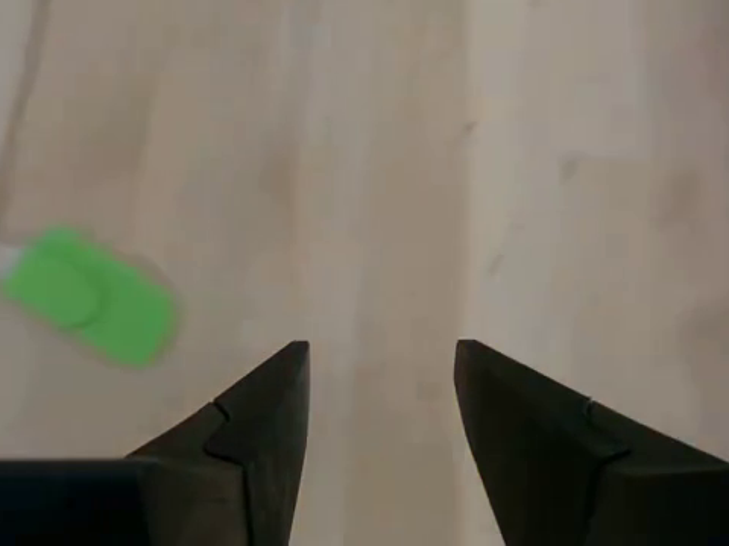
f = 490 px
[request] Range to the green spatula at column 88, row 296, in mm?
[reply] The depth is 172 millimeters.
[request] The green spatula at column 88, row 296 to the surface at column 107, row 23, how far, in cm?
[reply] 11.5 centimeters or so.
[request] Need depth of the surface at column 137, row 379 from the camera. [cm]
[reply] That's 17.4 centimeters.
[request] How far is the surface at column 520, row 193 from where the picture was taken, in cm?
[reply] Somewhere near 22.3 centimeters.
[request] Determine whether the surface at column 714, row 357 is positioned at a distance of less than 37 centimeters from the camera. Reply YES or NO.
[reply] YES.
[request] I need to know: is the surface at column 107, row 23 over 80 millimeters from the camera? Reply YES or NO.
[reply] YES.
